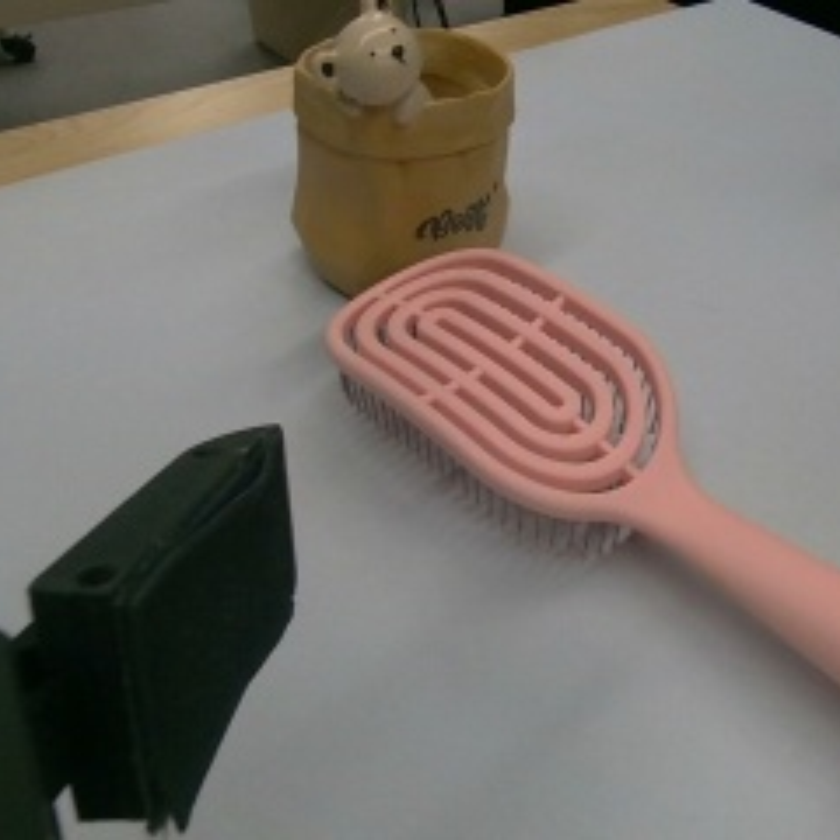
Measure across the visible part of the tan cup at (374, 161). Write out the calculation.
Real size ≈ 7.5 cm
Edges: (300, 160), (506, 165)
Apparent size = √((506 − 300)² + (165 − 160)²) = 206 px
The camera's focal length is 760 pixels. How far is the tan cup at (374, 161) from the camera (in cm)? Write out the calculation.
Depth = focal length × real size ÷ apparent size = 760 × 7.5 ÷ 206 = 27.7 cm
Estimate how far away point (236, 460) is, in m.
0.085
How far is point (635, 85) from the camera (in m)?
0.474
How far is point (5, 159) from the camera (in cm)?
38.2
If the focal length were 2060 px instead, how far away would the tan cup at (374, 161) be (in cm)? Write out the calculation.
Depth = focal length × real size ÷ apparent size = 2060 × 7.5 ÷ 206 = 75.0 cm
